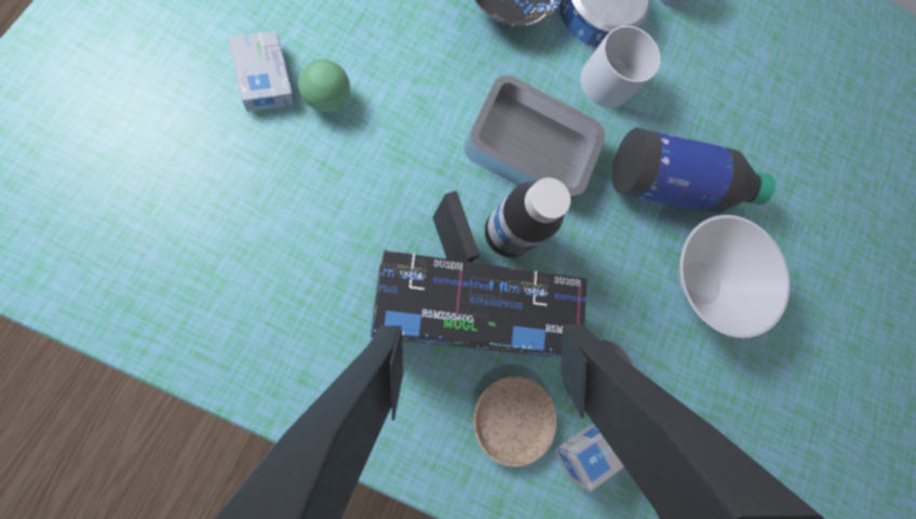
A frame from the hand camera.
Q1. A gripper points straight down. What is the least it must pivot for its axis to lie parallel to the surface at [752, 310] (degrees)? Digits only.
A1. 34

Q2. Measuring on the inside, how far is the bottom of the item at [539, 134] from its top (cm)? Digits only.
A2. 2

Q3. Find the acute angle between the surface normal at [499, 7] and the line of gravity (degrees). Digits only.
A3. 0

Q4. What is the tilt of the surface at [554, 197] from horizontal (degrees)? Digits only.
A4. 0

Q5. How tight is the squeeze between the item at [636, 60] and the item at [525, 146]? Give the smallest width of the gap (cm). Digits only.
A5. 4

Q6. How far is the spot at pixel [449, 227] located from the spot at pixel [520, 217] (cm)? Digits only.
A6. 6

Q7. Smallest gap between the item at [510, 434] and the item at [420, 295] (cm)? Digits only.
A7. 2

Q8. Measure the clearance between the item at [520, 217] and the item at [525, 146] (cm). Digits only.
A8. 2

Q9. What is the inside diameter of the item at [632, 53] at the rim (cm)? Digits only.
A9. 5

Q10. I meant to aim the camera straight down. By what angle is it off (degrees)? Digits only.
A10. 16

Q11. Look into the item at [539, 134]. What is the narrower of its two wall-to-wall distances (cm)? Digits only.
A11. 7

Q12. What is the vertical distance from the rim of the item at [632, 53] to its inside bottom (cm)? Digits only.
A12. 4

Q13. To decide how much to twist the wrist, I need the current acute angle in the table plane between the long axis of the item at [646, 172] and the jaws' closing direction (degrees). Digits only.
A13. 8

